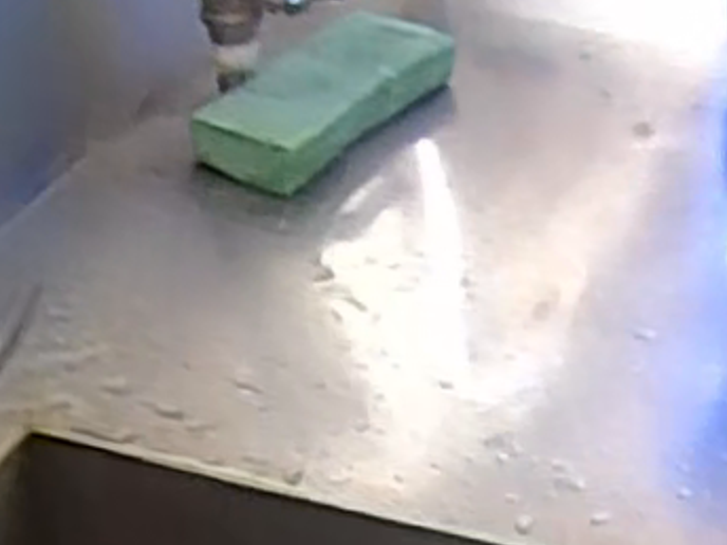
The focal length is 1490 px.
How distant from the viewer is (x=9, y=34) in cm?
69.8

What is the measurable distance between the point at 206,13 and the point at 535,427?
0.953 feet

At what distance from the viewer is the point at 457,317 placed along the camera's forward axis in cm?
58.8

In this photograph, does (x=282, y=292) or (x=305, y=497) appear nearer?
(x=305, y=497)

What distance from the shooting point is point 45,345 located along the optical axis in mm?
569

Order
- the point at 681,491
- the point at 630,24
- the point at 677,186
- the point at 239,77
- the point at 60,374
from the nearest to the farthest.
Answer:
1. the point at 681,491
2. the point at 60,374
3. the point at 677,186
4. the point at 239,77
5. the point at 630,24

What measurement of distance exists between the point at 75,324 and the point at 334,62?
0.723ft

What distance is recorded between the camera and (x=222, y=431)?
52.8cm

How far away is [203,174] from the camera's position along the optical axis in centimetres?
69.3

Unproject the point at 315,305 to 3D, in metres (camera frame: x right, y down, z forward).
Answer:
(-0.019, 0.013, 0.596)

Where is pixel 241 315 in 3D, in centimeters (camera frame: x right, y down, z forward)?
(-4.8, 1.7, 59.3)

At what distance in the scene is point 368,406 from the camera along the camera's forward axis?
21.17 inches

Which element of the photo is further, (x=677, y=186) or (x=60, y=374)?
(x=677, y=186)

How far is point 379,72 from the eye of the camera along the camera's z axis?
2.407ft

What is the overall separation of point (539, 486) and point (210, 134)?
0.883ft

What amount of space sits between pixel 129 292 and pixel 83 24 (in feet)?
0.51

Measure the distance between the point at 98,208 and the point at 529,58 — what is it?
397mm

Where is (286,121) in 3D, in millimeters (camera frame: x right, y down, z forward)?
(-36, -70, 690)

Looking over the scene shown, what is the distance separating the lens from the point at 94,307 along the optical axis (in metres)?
0.59

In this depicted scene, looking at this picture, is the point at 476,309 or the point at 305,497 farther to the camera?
the point at 476,309

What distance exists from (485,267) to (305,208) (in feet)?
0.35

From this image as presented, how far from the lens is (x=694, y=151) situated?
2.291ft

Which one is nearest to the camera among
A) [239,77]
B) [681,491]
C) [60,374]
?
[681,491]
